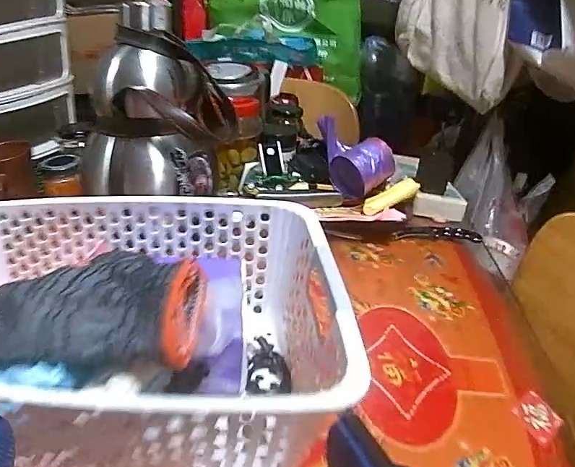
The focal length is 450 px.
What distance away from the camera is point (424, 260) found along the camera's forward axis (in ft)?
1.87

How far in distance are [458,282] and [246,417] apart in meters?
0.42

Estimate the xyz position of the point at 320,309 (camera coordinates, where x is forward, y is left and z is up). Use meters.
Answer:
(0.281, -0.022, -0.048)

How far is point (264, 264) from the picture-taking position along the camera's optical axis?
1.277 ft

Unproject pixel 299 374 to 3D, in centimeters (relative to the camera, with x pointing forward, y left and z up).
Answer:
(31.8, -1.1, -10.3)

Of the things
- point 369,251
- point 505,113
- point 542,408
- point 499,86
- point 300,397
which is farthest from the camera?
point 505,113

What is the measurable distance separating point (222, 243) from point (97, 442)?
207mm

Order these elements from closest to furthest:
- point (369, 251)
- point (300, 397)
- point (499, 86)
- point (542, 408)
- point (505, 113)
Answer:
point (300, 397)
point (542, 408)
point (369, 251)
point (499, 86)
point (505, 113)

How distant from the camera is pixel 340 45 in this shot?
1.04 m

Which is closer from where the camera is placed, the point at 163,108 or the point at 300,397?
the point at 300,397

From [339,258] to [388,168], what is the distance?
18.6cm

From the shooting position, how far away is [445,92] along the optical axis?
1058mm

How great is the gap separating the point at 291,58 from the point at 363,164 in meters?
0.52

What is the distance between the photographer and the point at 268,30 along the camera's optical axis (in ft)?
3.28

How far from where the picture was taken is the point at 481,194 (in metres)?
0.81

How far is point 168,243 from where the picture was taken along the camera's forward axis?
36.9cm

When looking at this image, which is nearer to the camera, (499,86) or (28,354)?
(28,354)

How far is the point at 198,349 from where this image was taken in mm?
213

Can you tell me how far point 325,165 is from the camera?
2.133ft

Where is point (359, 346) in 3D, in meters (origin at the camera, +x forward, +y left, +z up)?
(0.223, -0.039, -0.056)

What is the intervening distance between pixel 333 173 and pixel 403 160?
23.7 centimetres

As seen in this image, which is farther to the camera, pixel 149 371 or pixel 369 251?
pixel 369 251

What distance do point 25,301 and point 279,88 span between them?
911 mm
